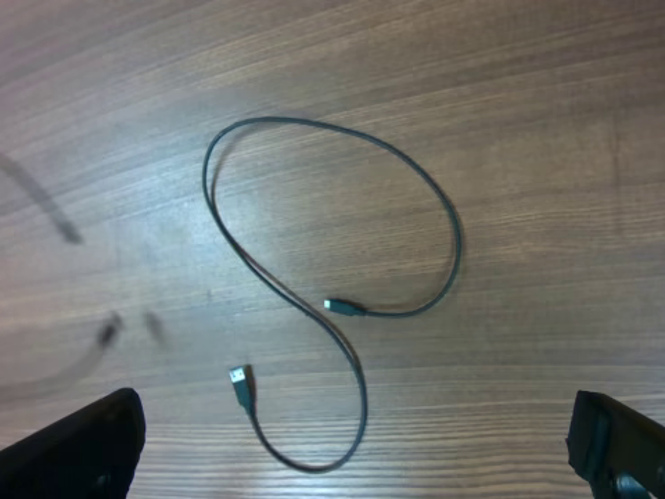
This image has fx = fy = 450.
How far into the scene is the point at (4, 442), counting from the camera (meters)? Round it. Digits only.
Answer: 0.57
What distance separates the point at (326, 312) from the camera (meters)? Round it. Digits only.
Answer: 0.42
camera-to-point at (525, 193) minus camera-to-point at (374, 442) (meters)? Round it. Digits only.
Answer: -0.06
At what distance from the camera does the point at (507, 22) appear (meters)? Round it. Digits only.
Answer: 0.35
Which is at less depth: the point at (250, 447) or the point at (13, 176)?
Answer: point at (250, 447)
